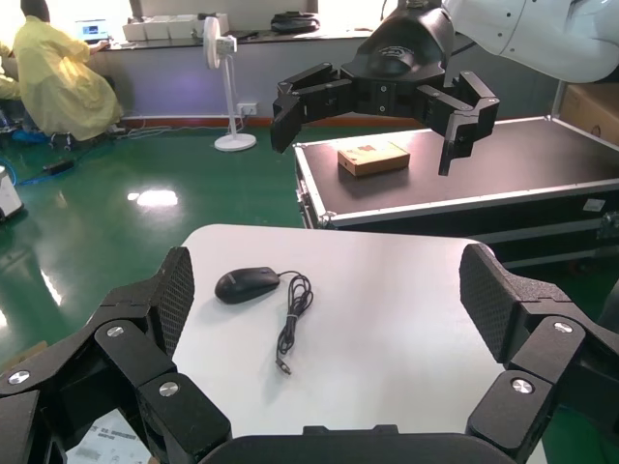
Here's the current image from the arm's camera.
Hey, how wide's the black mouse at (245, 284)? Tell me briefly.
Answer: From the image, the width of the black mouse at (245, 284) is estimated at 52 millimeters.
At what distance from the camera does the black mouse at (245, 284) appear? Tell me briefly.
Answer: From the lens, the black mouse at (245, 284) is about 687 millimeters away.
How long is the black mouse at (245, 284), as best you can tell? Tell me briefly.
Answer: A ruler laid along the black mouse at (245, 284) would read about 104 millimeters.
